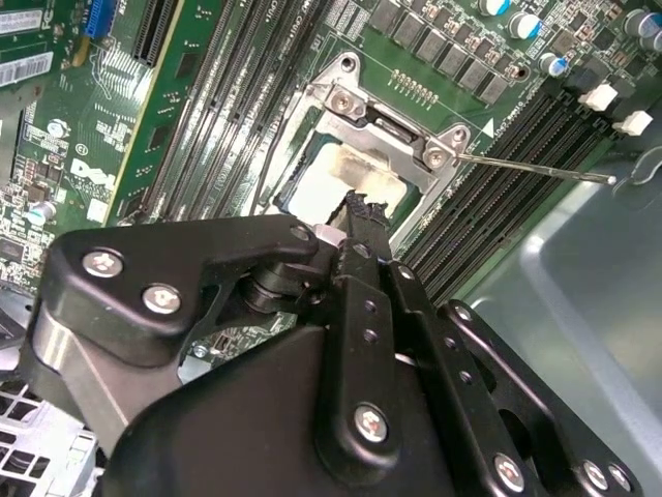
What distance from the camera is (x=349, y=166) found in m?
0.175

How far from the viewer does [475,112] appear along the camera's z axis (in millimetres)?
170

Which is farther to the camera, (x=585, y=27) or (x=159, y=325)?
(x=585, y=27)

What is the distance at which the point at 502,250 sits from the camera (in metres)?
0.207

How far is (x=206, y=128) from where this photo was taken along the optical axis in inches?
6.71

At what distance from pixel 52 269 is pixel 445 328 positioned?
0.271 feet

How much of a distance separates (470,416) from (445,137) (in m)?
0.129

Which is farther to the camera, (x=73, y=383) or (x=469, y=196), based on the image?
(x=469, y=196)

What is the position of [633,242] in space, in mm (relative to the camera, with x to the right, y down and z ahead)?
(119, -1, 158)

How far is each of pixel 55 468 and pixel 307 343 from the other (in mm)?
232

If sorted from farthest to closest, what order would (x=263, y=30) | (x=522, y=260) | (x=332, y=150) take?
(x=522, y=260) > (x=332, y=150) > (x=263, y=30)

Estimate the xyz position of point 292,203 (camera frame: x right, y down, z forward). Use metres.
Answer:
(-0.017, -0.019, 0.185)

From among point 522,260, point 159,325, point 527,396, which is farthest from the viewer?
point 522,260

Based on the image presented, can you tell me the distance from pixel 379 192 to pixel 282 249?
89 millimetres

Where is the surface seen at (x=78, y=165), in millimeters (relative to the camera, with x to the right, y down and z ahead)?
(-112, -36, 181)

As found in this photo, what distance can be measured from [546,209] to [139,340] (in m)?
0.190

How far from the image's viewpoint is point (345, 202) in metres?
0.162

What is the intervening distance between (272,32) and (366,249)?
89 millimetres

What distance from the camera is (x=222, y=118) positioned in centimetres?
16.9

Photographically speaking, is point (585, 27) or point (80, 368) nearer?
point (80, 368)

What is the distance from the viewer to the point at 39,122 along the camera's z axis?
170 millimetres

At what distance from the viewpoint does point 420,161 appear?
17.9cm

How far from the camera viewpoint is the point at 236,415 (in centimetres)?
6.0
